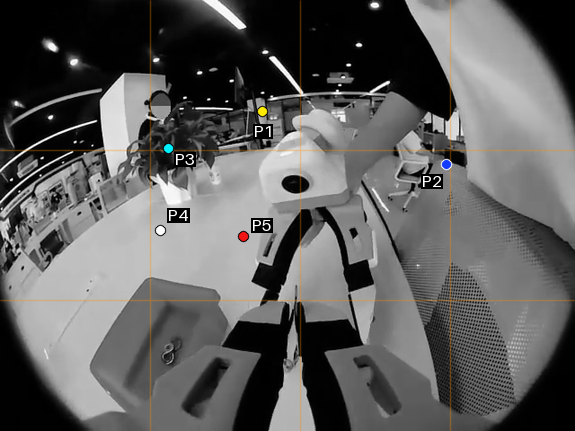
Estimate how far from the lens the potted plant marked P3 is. Around 41.6 centimetres.
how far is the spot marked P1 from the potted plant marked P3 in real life Around 548.9 centimetres.
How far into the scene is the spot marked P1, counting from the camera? Around 500.8 centimetres.
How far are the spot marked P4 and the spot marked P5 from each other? Around 26.6 centimetres.
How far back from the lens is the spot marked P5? Around 36.2 centimetres.
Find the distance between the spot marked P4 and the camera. Around 42.3 centimetres.
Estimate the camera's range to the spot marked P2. Around 19.5 centimetres.
